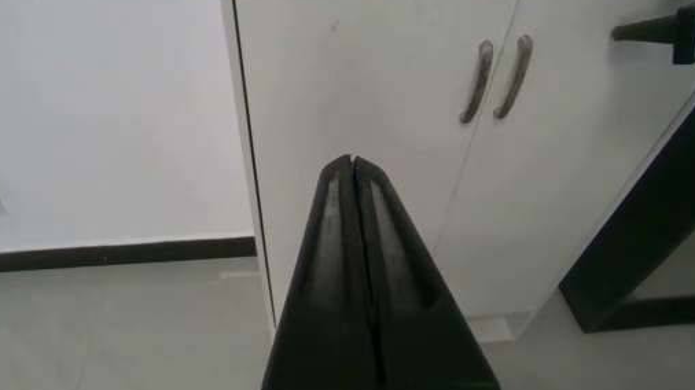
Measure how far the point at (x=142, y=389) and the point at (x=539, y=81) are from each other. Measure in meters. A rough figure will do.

Approx. 0.80 m

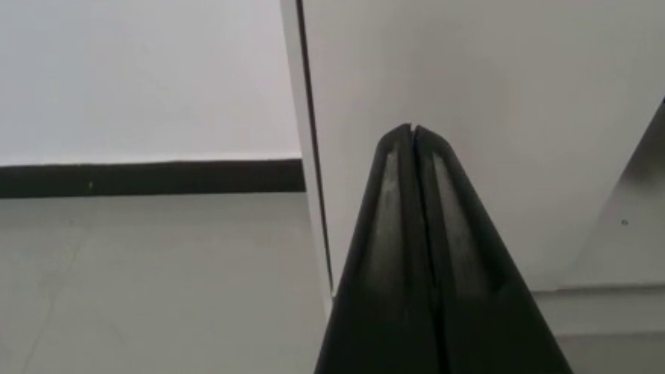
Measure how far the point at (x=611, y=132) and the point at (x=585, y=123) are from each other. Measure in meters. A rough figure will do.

Approx. 0.02 m

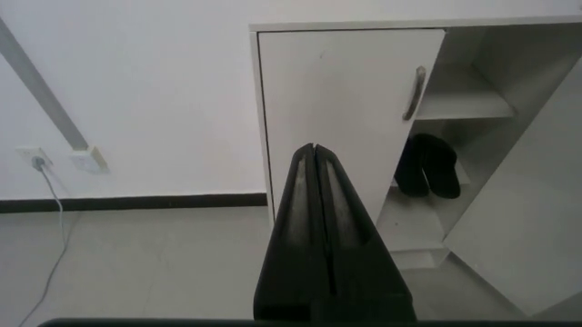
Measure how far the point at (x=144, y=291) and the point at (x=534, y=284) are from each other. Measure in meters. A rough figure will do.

Approx. 0.95 m

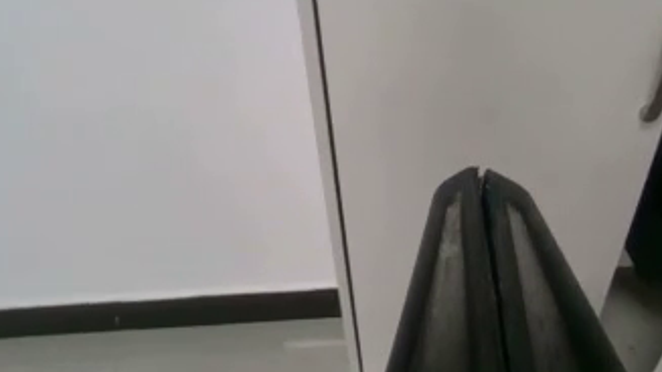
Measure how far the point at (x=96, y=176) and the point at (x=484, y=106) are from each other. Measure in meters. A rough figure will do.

Approx. 0.55 m

